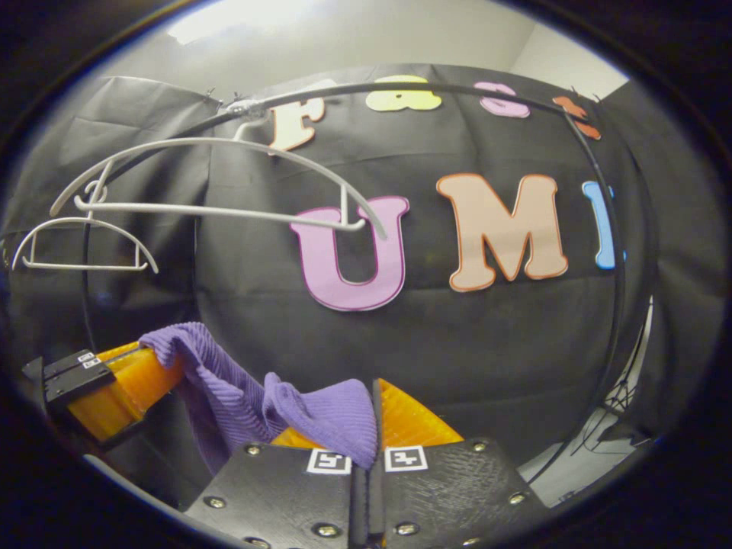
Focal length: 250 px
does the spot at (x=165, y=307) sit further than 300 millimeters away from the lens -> yes
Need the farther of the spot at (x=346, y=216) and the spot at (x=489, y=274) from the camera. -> the spot at (x=489, y=274)
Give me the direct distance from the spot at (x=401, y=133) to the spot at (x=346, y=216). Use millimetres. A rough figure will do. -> 494 millimeters
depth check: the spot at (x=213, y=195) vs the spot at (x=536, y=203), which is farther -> the spot at (x=213, y=195)
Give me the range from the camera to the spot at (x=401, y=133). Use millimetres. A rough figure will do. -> 569 millimeters
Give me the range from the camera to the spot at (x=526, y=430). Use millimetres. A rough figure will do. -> 466 millimeters
